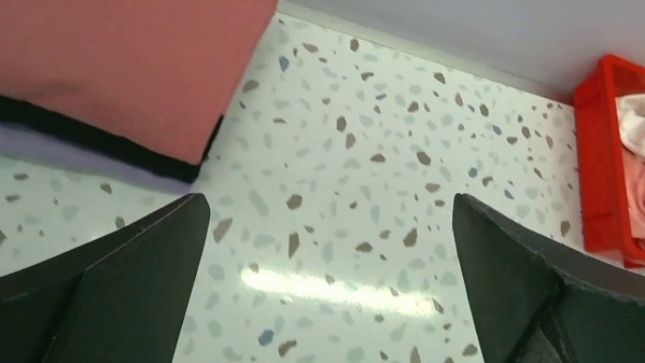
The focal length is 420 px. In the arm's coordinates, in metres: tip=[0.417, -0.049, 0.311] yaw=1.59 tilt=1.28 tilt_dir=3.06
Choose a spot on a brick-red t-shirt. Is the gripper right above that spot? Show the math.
Brick-red t-shirt: pixel (119, 23)
Where the gripper would land: (246, 278)
Error right in the picture: about -0.139 m
Error up in the picture: about 0.202 m
Picture right, in the arm's axes = (cos(yaw), sin(yaw)) = (cos(1.59), sin(1.59)) = (-0.019, 1.000)
Picture up, in the arm's axes = (-sin(yaw), cos(yaw)) = (-1.000, -0.019)
Move = error right * picture right + error up * picture up = -0.139 * (-0.019, 1.000) + 0.202 * (-1.000, -0.019) = (-0.199, -0.143) m
Target = tip + move = (0.417, -0.049) + (-0.199, -0.143) = (0.218, -0.192) m
Distance to move = sqrt((-0.199)^2 + (-0.143)^2) = 0.245 m
Lined up (within 0.02 m)? 0.245 >= 0.02, so no
